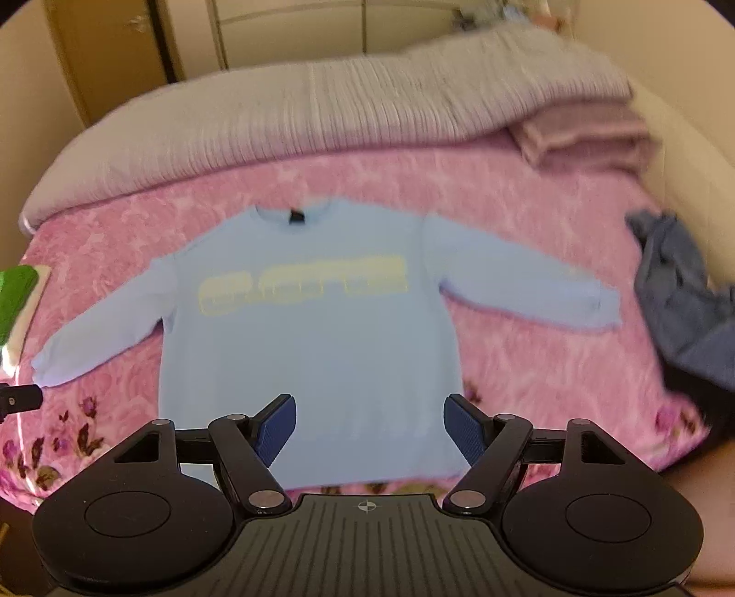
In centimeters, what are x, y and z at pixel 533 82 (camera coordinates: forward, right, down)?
(65.8, 41.5, -59.5)

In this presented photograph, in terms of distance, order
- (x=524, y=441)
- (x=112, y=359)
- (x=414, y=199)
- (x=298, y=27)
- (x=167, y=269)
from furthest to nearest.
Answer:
1. (x=298, y=27)
2. (x=414, y=199)
3. (x=167, y=269)
4. (x=112, y=359)
5. (x=524, y=441)

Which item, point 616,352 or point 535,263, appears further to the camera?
point 535,263

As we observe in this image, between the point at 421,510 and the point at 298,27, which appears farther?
the point at 298,27

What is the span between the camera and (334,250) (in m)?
0.586

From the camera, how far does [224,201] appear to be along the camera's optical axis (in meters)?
0.674

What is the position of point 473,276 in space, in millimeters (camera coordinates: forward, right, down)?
(555, 170, -62)

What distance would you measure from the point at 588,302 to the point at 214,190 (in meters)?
0.819

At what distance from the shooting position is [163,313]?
497 millimetres

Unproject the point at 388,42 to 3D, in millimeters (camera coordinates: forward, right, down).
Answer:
(1535, 99, -1592)

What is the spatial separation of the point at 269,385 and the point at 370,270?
24.7 cm

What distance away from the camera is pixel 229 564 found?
38mm

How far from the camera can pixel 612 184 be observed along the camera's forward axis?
2.429 feet

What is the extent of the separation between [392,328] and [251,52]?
6.321 feet

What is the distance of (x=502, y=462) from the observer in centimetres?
6.9

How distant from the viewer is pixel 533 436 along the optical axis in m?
0.082

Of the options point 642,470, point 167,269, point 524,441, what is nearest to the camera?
point 642,470

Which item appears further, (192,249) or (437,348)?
(192,249)

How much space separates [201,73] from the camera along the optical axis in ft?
4.758

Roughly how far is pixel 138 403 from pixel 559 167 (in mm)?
1062

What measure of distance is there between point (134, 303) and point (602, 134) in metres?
1.150

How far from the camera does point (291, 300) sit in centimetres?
52.3

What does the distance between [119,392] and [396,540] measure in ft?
1.795
